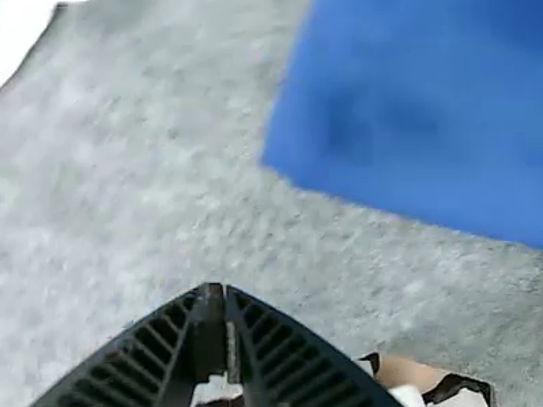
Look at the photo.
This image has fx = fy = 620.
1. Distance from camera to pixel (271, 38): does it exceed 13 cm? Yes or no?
yes
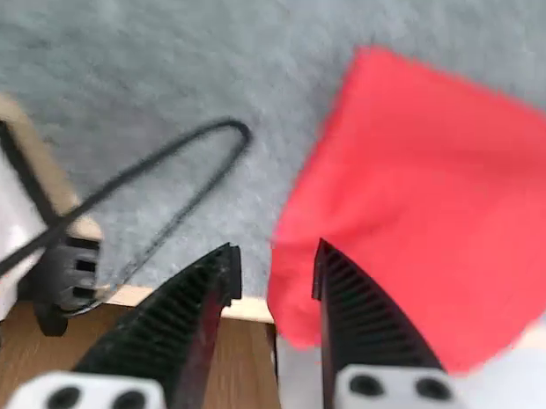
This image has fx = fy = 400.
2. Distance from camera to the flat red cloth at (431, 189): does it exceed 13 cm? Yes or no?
yes
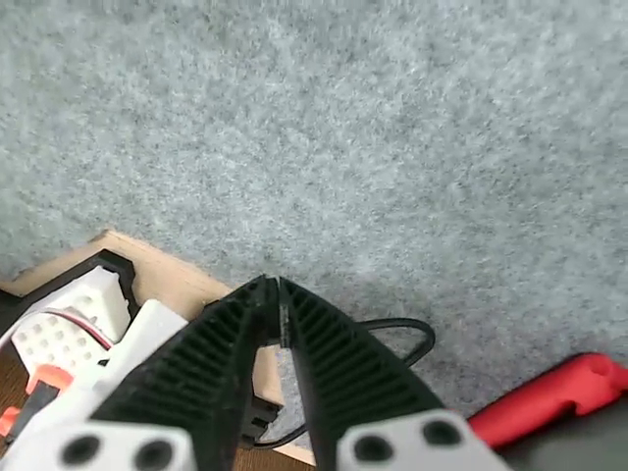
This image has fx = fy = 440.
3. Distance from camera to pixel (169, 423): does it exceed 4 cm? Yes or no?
yes
